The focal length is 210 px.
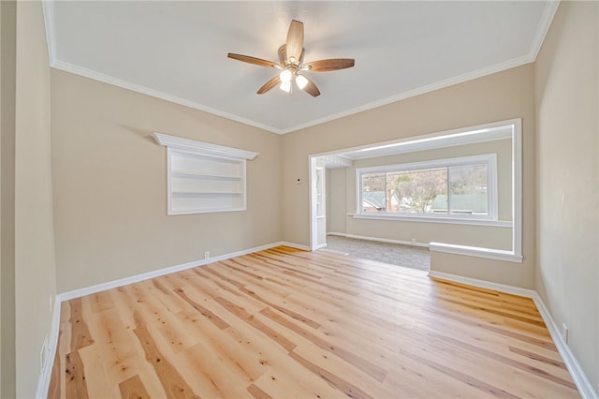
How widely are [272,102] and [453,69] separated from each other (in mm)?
2603

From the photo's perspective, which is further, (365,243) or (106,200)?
(365,243)

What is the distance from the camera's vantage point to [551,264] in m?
1.89

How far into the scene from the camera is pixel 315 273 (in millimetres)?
3260

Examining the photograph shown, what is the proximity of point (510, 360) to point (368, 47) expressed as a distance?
119 inches

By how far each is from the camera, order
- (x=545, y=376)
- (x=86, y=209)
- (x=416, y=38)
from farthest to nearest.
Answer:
(x=86, y=209) > (x=416, y=38) > (x=545, y=376)

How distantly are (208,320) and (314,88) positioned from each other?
9.43ft

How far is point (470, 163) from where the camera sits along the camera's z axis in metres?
4.84

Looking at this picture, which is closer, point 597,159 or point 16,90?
point 16,90

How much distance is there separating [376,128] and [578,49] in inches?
89.6

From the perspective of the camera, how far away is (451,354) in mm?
1591

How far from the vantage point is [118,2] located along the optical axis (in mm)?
1724

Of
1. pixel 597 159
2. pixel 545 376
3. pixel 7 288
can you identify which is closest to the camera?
pixel 7 288

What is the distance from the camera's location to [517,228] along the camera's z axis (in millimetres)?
2504

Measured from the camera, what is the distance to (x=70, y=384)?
1.36 m

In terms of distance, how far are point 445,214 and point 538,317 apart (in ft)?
11.3

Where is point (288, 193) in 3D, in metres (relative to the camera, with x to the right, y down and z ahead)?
(-0.26, -0.15, 4.97)

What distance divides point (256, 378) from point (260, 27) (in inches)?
115

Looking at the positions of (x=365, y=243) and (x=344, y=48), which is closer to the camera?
(x=344, y=48)

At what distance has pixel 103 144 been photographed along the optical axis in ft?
8.82

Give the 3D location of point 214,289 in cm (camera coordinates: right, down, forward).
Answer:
(-110, 118, 269)

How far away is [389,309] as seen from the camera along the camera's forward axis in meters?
2.22

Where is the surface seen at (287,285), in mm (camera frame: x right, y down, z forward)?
(-160, 1170, 2826)
